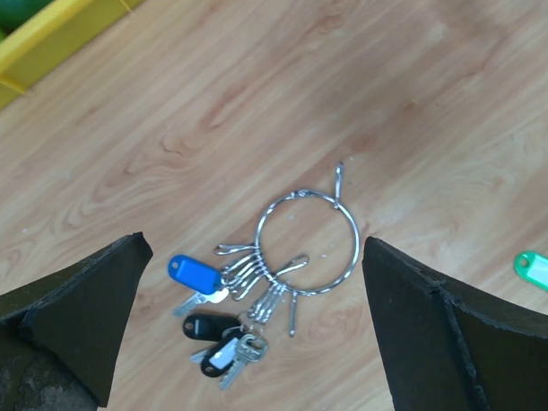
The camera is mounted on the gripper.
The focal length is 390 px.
Q: Placing a thin print of this photo face up on a lightbox and looking down, which side would the blue-headed key at (189, 271) appear on: left or right?
A: left
Q: To help a person at the camera spot the blue-headed key at (189, 271), should I tell them it's left or right of the green plastic key tag at (538, 269)?
A: left
Q: Should a hand pushing the green plastic key tag at (538, 269) toward the gripper rest on its right side, camera's view?
A: yes
